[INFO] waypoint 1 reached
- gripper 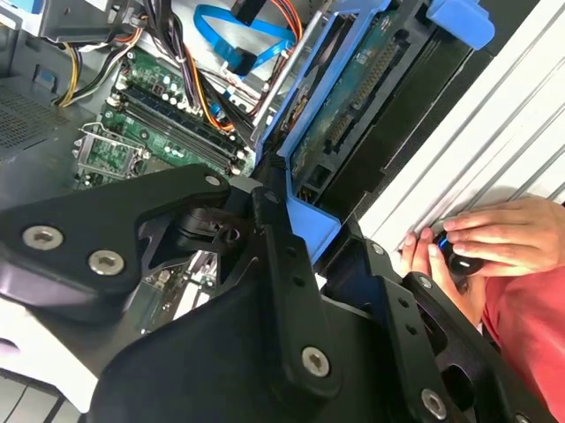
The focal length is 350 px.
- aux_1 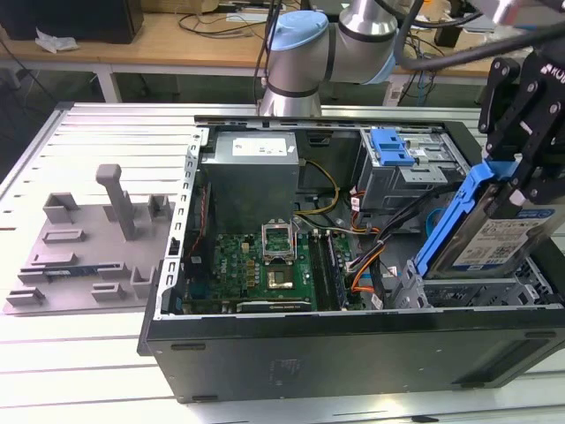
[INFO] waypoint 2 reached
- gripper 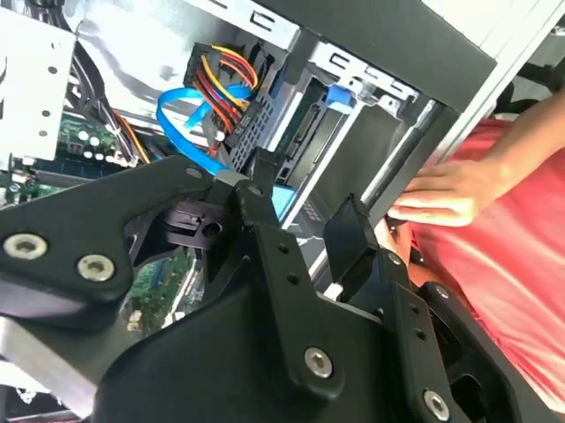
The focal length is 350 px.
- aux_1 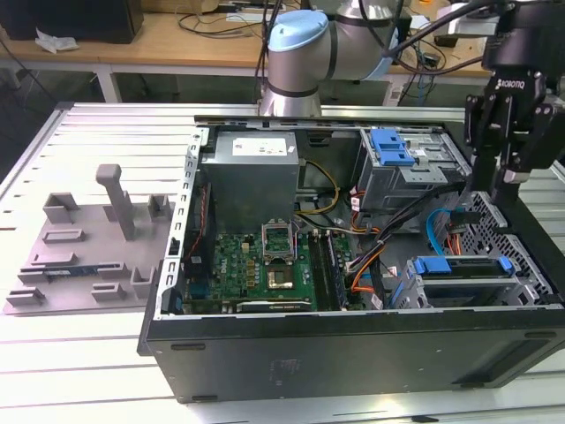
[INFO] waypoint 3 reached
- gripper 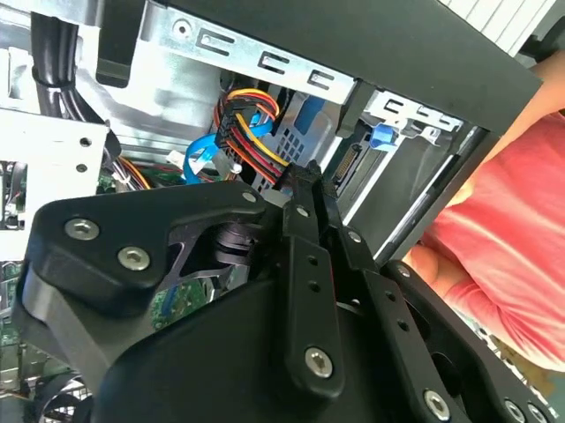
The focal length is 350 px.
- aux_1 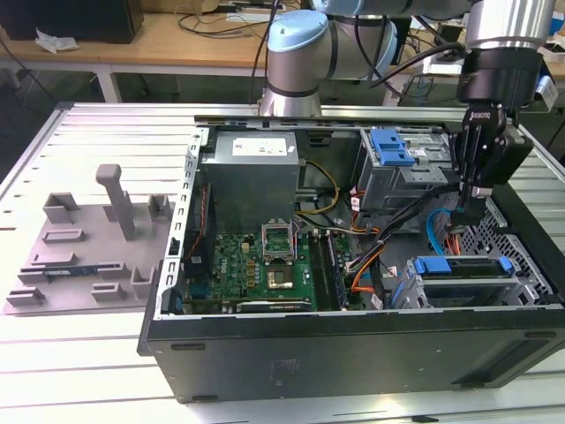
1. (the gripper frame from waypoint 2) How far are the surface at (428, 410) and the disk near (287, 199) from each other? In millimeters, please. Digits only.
189
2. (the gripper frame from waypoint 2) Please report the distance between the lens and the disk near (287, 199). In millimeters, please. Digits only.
246
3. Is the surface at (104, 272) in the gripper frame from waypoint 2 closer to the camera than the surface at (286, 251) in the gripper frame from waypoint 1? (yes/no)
Yes.
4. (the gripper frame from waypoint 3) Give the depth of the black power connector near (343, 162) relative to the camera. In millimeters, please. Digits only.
201
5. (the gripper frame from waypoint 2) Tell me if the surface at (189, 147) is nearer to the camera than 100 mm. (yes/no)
No.
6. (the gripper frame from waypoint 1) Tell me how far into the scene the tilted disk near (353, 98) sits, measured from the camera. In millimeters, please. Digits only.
117
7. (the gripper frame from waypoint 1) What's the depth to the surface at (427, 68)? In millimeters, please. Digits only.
106
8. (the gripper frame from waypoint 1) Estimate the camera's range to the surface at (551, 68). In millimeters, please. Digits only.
368
